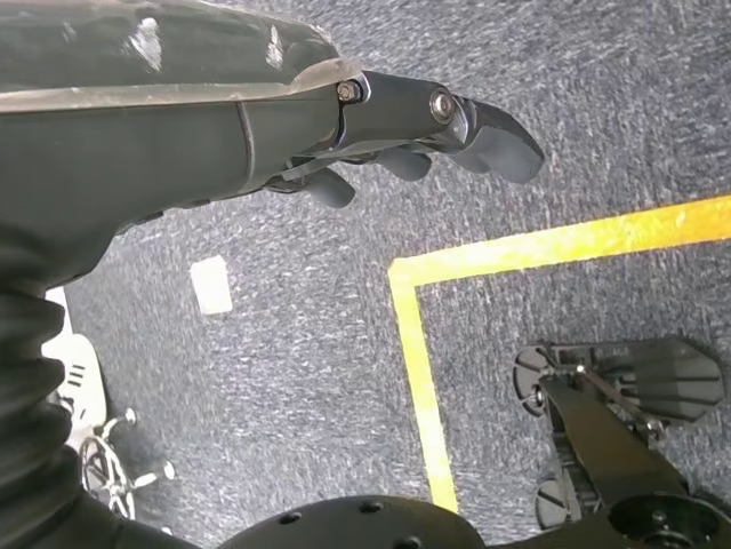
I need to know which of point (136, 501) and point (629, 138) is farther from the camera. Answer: point (136, 501)
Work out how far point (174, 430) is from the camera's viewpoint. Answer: 49.2 inches
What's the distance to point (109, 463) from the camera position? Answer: 56.8 inches
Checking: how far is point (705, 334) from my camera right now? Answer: 20.6 inches
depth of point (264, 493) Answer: 41.1 inches
